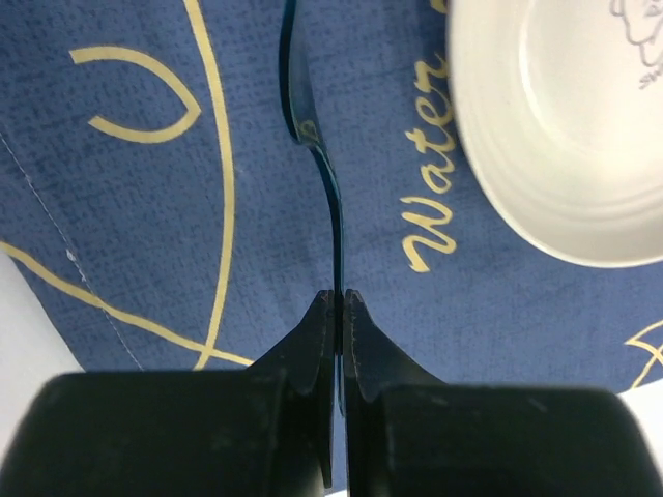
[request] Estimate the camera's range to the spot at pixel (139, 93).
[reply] 0.125 meters
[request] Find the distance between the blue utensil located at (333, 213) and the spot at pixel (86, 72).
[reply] 0.091 meters
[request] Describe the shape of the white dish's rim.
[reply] The visible part of the rim is smoothly curved, as if it were round.
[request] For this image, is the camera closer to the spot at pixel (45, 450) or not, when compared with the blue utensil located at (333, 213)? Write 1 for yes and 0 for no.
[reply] 1
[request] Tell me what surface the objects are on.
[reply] The dish rests on a blue cloth with yellow designs, which lies on a white surface.
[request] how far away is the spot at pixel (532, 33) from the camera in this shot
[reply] 0.142 meters
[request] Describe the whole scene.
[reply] A dark gripper holds the end of a thin, bluish utensil that looks like a spoon seen from the side. Below it is a blue cloth with yellow lines and lettering, and a white dish with a faint printed design sits at the upper right. Patches of a white surface show around the edges of the cloth.
